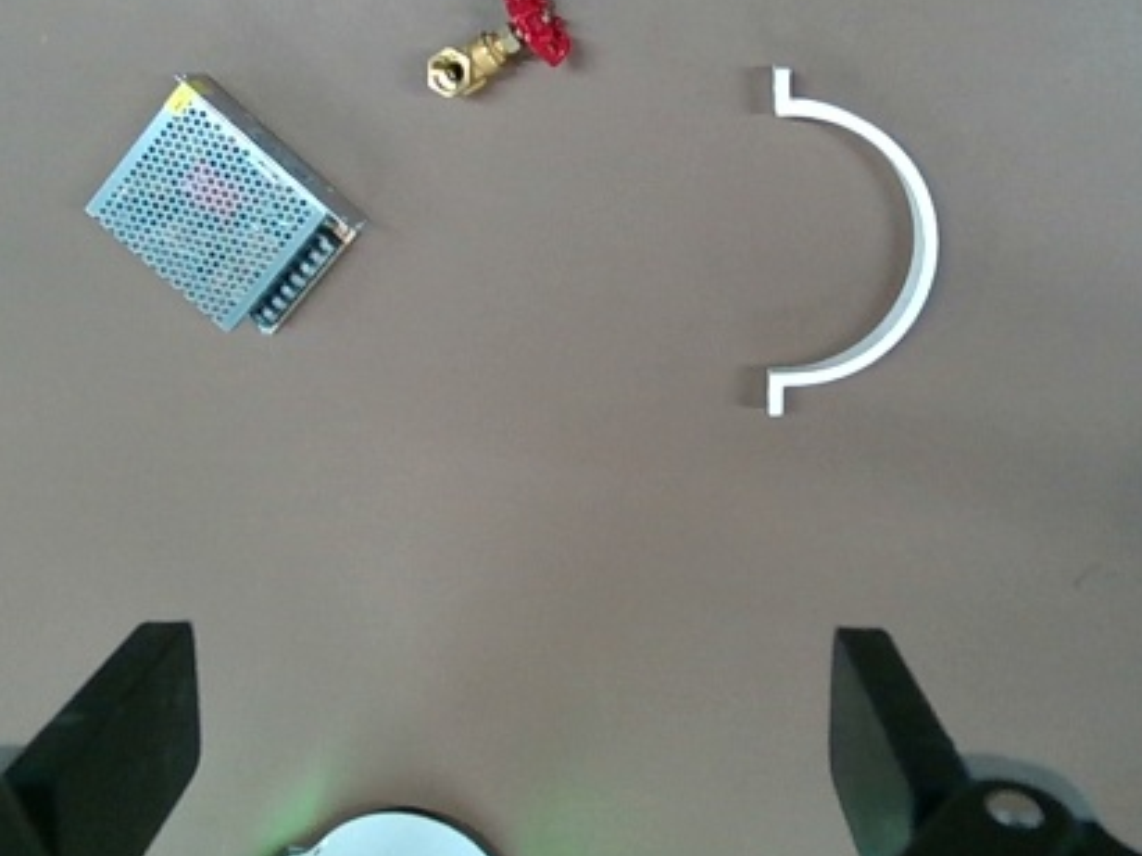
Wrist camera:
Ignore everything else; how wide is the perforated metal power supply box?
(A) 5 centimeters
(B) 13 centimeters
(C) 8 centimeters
B
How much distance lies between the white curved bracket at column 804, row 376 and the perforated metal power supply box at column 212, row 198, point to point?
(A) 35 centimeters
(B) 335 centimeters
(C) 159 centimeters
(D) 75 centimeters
A
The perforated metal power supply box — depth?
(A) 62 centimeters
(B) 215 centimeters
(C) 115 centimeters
A
